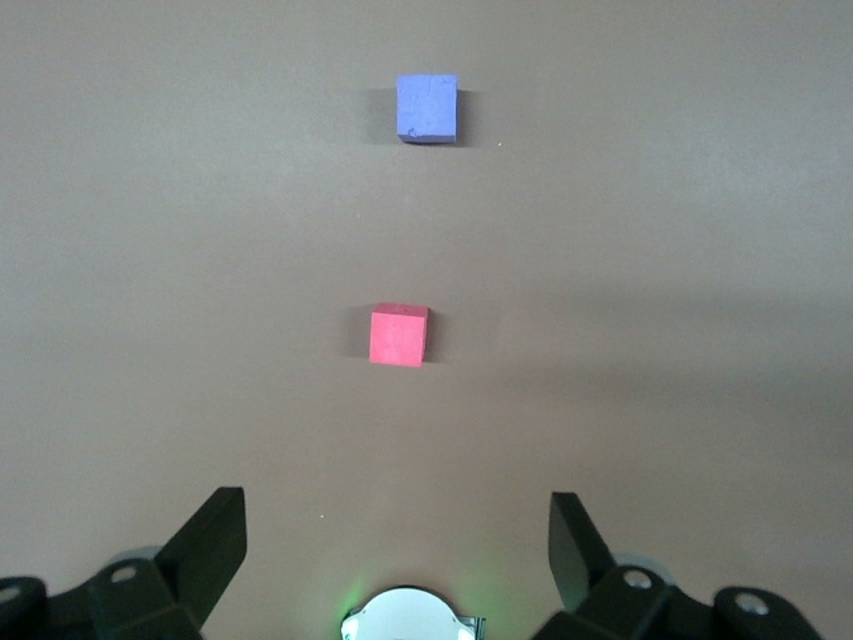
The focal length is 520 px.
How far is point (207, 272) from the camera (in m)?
0.64
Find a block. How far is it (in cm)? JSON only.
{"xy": [424, 96], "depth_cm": 52.6}
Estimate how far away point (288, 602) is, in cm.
73.6
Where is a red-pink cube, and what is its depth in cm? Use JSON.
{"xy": [397, 326], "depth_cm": 58.2}
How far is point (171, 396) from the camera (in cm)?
67.5
